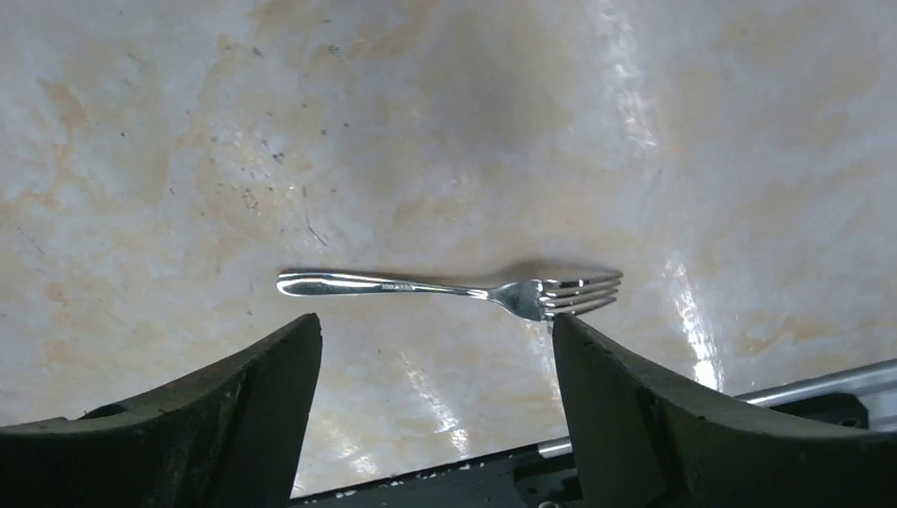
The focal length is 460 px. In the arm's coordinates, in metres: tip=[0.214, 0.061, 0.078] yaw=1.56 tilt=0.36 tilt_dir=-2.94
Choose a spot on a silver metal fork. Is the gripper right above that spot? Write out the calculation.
Silver metal fork: pixel (536, 298)
Going straight down, the gripper lands at: (450, 227)
Gap right in the picture: about 0.041 m
Gap up in the picture: about -0.029 m
Picture right, in the arm's axes = (cos(yaw), sin(yaw)) = (cos(1.56), sin(1.56)) = (0.011, 1.000)
Picture up, in the arm's axes = (-sin(yaw), cos(yaw)) = (-1.000, 0.011)
Move = gap right * picture right + gap up * picture up = 0.041 * (0.011, 1.000) + (-0.029) * (-1.000, 0.011) = (0.029, 0.041) m
Target = tip + move = (0.214, 0.061) + (0.029, 0.041) = (0.243, 0.102) m
Distance to move = sqrt(0.029^2 + 0.041^2) = 0.050 m
Lined up (within 0.02 m)? 0.050 >= 0.02, so no
